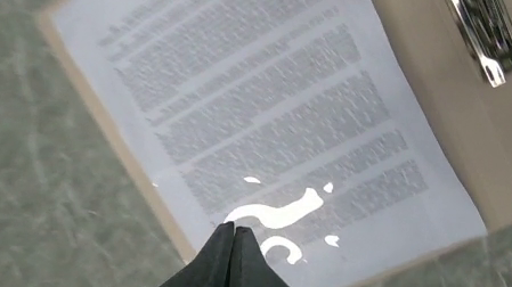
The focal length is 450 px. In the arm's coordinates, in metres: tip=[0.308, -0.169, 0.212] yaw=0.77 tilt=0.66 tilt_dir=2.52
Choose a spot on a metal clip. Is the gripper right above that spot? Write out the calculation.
Metal clip: pixel (477, 6)
Going straight down, the gripper lands at: (283, 147)
Offset right in the picture ≈ 0.125 m
Offset up in the picture ≈ 0.099 m
Picture right, in the arm's axes = (cos(yaw), sin(yaw)) = (cos(0.77), sin(0.77)) = (0.718, 0.696)
Picture up, in the arm's axes = (-sin(yaw), cos(yaw)) = (-0.696, 0.718)
Move = offset right × picture right + offset up × picture up = 0.125 × (0.718, 0.696) + 0.099 × (-0.696, 0.718) = (0.021, 0.158) m
New position = tip + move = (0.308, -0.169) + (0.021, 0.158) = (0.329, -0.011) m
Length of the move = √(0.021² + 0.158²) = 0.159 m
Lined up (within 0.02 m)? 0.159 ≥ 0.02, so no
